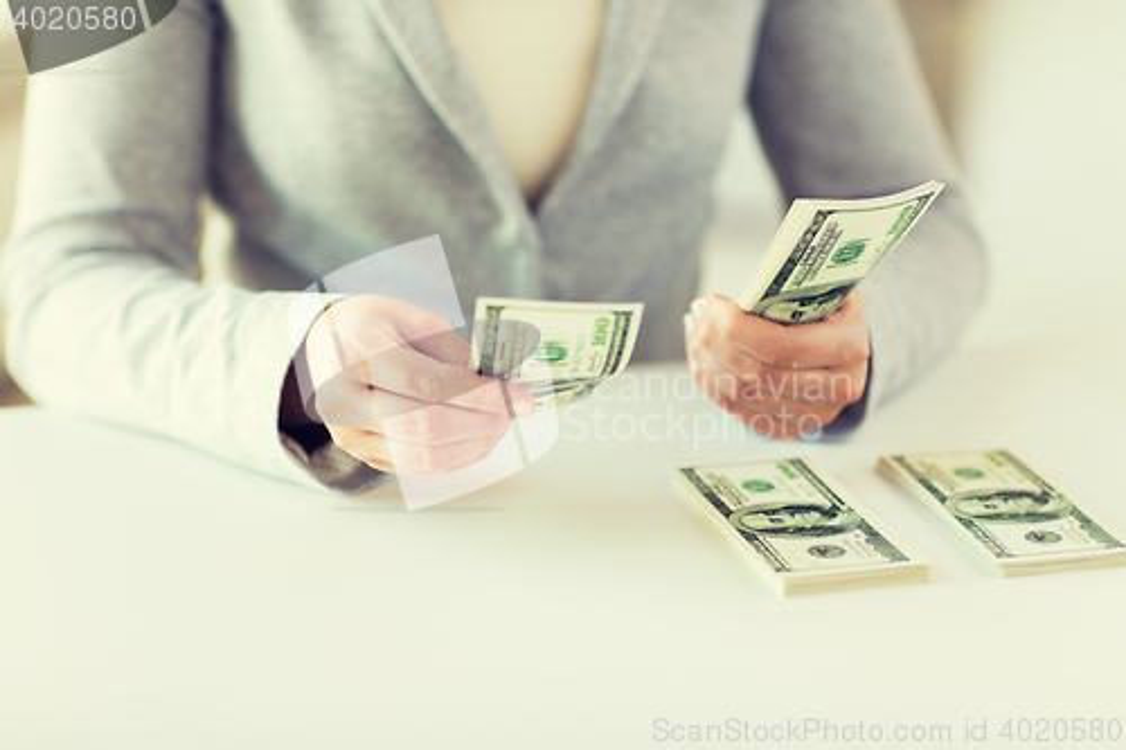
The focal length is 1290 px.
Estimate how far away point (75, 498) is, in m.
0.673
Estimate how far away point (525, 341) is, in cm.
63.4
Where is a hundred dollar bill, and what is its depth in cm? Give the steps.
Position in the image: (800, 525)
Opposite edges: (676, 471), (926, 579)
Apparent size = sqrt((926 - 676)^2 + (579 - 471)^2) = 272 px
Real size ≈ 13.5 cm
Depth = focal length * real size / apparent size = 1290 * 13.5 / 272 = 64.0 cm
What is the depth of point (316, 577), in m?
0.605
